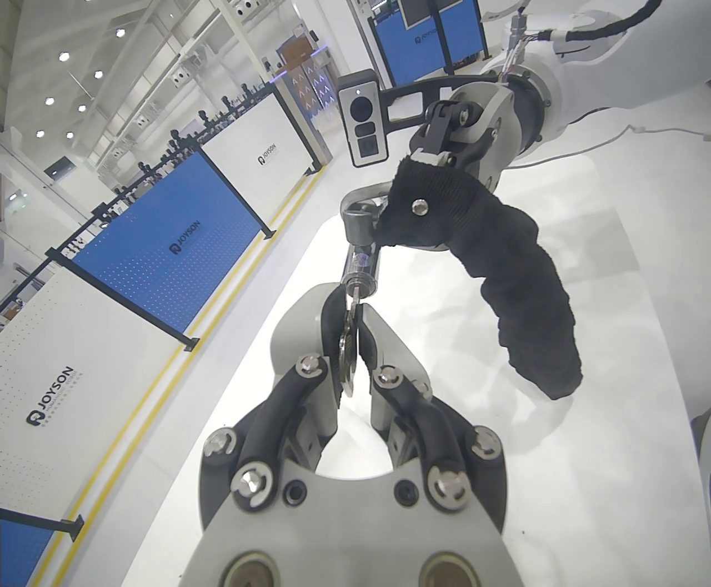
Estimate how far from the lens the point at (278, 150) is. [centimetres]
308.2 centimetres
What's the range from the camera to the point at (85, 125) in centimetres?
388.9 centimetres
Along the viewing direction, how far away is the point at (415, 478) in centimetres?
6.2 centimetres
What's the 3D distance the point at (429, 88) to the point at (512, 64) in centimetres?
5.7 centimetres
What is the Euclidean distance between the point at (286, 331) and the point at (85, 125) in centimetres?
638.8 centimetres
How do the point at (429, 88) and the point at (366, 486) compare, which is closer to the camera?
the point at (366, 486)
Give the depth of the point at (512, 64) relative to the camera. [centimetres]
16.7 centimetres
